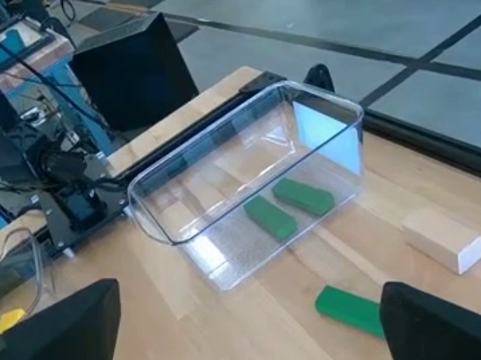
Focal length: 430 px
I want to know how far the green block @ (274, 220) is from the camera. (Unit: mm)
448 mm.
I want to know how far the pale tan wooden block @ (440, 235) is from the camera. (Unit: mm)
379 mm.
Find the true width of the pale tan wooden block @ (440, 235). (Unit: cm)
Approximately 3.8 cm.
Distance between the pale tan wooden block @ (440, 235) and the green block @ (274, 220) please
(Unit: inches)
That's roughly 6.0 in.
